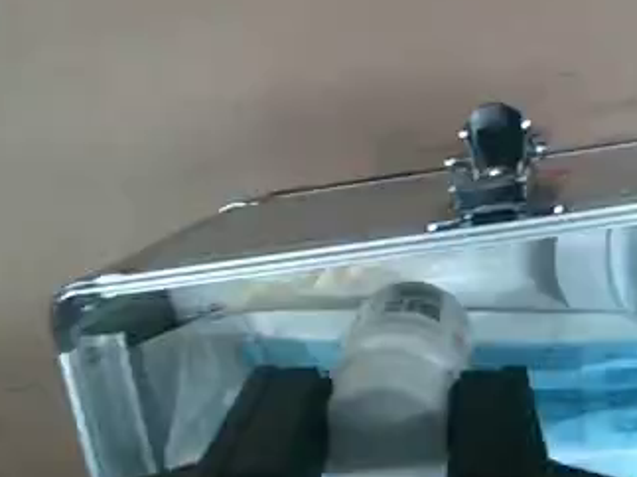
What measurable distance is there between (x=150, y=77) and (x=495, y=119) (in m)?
0.179

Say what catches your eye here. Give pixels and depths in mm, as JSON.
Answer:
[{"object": "latch", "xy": [494, 148], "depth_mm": 188}, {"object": "small medicine bottle", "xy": [393, 365], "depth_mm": 141}]

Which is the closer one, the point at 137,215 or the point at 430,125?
the point at 430,125

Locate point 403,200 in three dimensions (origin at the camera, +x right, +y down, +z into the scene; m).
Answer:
(0.027, -0.012, 0.237)

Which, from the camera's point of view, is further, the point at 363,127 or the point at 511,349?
the point at 363,127

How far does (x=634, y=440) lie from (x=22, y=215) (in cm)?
27.6

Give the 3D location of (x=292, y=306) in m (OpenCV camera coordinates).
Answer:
(-0.007, 0.020, 0.231)

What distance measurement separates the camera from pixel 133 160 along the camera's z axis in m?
0.335

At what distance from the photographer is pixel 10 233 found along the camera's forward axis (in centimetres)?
36.3

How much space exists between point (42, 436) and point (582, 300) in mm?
277

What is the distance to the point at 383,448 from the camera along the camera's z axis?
0.460 ft

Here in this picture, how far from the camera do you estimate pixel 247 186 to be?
321 millimetres

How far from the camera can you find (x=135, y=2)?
0.317 metres

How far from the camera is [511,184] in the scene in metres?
0.175

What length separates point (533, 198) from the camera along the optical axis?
0.181 meters

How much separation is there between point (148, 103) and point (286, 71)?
0.204ft

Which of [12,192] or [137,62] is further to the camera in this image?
[12,192]

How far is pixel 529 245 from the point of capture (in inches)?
8.23
